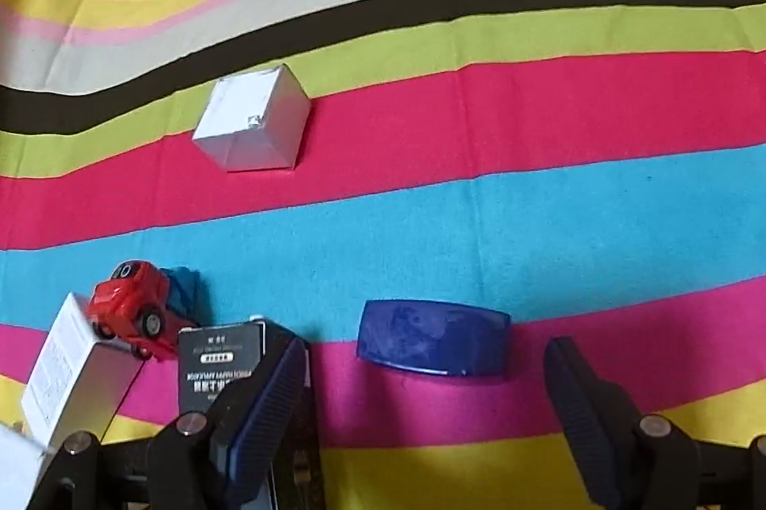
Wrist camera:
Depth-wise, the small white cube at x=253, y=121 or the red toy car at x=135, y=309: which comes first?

The red toy car

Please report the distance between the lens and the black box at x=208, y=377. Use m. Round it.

0.13 meters

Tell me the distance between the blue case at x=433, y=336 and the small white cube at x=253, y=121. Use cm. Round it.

12 centimeters

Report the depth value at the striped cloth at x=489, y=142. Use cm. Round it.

19 centimeters

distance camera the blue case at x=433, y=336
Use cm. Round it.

13 centimeters

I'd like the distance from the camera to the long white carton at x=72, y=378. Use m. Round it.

0.14 meters

